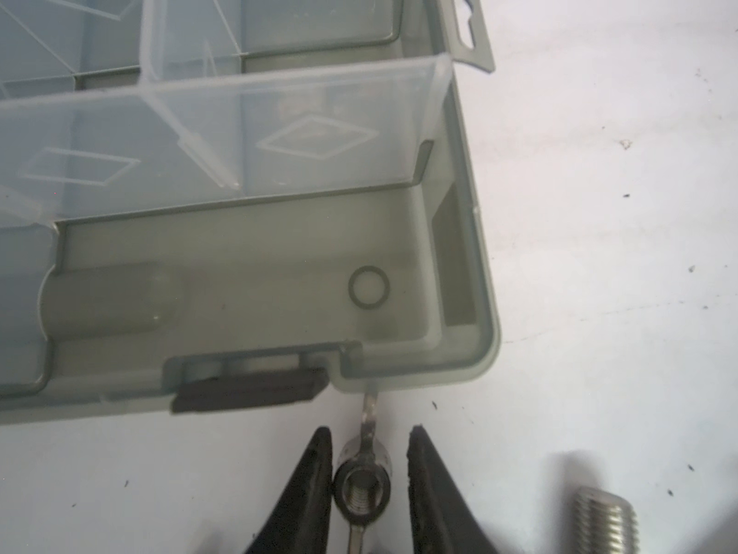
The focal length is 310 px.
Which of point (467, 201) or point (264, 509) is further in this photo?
point (264, 509)

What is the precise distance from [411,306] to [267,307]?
0.054 metres

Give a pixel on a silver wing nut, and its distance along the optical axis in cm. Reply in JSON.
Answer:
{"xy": [362, 485], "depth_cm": 9.3}

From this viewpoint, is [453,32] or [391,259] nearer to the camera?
[453,32]

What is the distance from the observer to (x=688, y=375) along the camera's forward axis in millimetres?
110

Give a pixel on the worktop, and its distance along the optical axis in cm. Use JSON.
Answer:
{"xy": [627, 287], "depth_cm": 11.7}

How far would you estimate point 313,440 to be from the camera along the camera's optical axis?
8.8 centimetres

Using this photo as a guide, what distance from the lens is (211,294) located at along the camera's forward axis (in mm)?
118

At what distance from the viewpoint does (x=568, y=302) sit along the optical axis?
0.381 ft

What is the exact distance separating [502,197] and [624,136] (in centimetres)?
5.9

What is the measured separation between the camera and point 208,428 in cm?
11.2

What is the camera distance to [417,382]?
0.068 meters

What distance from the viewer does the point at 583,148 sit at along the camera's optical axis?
127 millimetres

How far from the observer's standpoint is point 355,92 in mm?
76

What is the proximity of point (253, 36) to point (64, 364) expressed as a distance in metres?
0.144

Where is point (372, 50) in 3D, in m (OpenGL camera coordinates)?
(0.002, 0.094, -0.135)

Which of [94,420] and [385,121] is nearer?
[385,121]

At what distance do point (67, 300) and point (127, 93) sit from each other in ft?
0.285

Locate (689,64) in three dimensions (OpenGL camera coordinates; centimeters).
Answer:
(14.2, 8.7, -13.3)

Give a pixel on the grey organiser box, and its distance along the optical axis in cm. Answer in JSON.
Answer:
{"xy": [484, 287], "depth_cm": 7.1}
